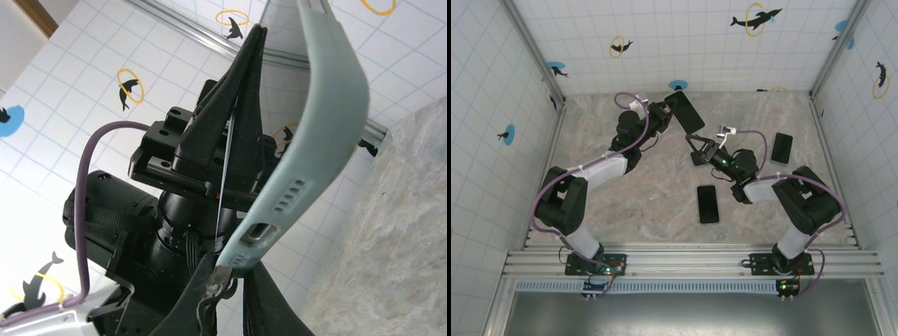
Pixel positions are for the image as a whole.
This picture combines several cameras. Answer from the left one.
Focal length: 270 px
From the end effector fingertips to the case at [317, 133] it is six centimetres.
